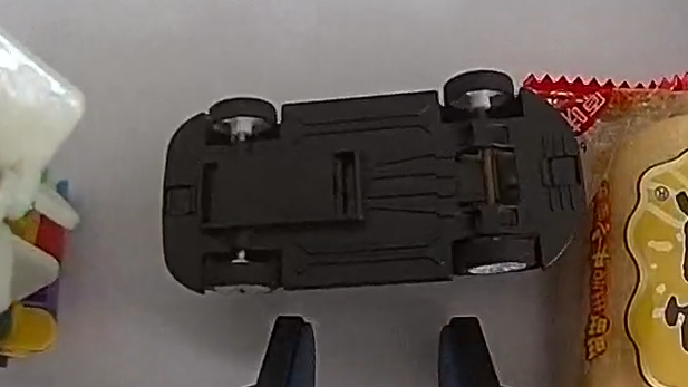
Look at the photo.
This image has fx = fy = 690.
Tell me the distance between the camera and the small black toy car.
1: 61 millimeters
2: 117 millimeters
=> 2: 117 millimeters
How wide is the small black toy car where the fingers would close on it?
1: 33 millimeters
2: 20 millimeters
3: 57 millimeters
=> 1: 33 millimeters
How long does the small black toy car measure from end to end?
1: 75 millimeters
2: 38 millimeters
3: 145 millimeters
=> 1: 75 millimeters
